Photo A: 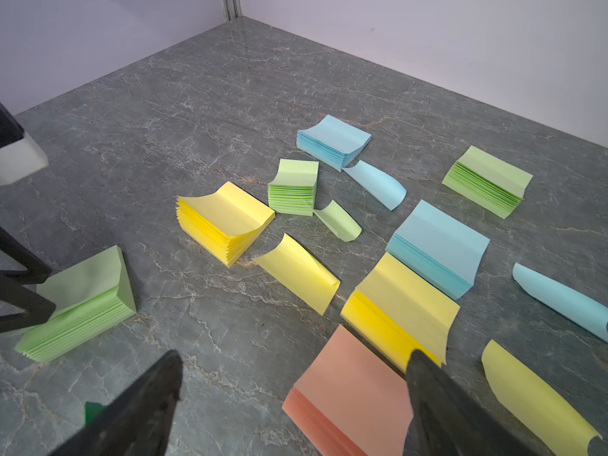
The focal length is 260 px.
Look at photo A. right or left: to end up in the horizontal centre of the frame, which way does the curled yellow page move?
left

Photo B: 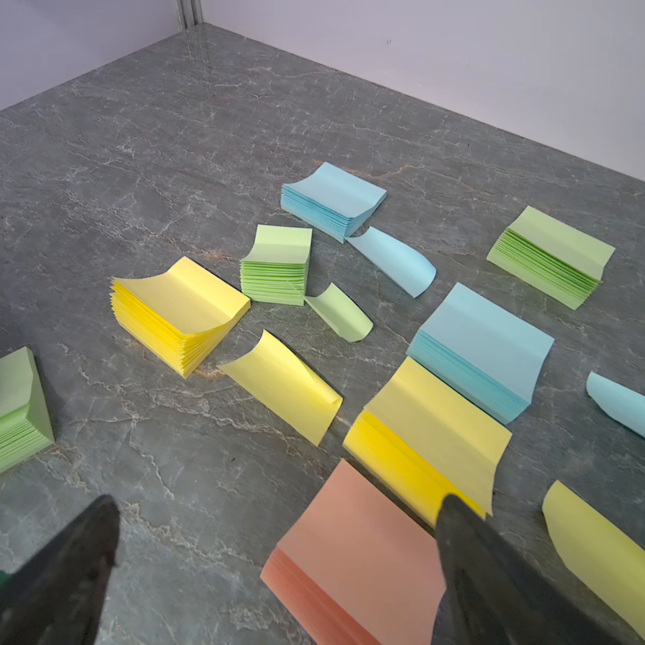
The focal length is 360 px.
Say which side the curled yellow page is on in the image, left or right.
right

